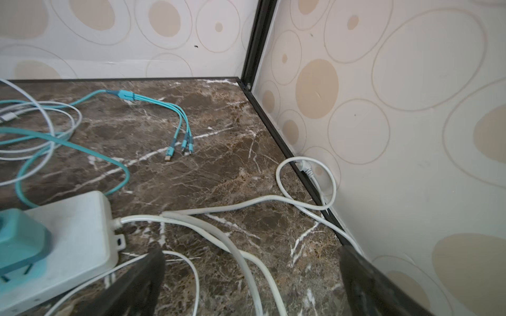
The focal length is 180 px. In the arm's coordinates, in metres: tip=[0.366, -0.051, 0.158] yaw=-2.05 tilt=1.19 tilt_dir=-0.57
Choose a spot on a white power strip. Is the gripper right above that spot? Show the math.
White power strip: at (76, 218)
Going straight down, the gripper lands at: (221, 290)
Error right in the picture ≈ -0.154 m
Error up in the picture ≈ 0.049 m
Picture right, in the arm's axes = (cos(yaw), sin(yaw)) = (cos(-2.05), sin(-2.05)) = (-0.461, -0.887)
Picture up, in the arm's axes = (-sin(yaw), cos(yaw)) = (0.887, -0.461)
Move = error right × picture right + error up × picture up = -0.154 × (-0.461, -0.887) + 0.049 × (0.887, -0.461) = (0.114, 0.114) m
New position = tip + move = (0.366, -0.051) + (0.114, 0.114) = (0.480, 0.063) m
Distance to move = √(0.114² + 0.114²) = 0.161 m
Lined up (within 0.02 m)? 0.161 ≥ 0.02, so no
